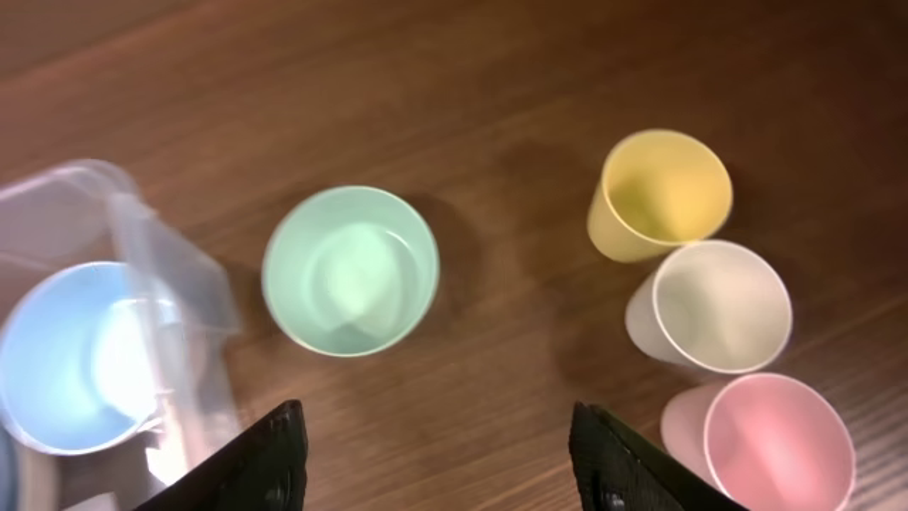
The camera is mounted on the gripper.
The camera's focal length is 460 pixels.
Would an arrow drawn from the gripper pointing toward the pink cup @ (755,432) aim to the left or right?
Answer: right
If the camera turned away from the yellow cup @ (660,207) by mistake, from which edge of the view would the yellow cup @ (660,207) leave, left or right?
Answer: right
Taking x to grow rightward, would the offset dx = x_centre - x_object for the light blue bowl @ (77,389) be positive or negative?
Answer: positive
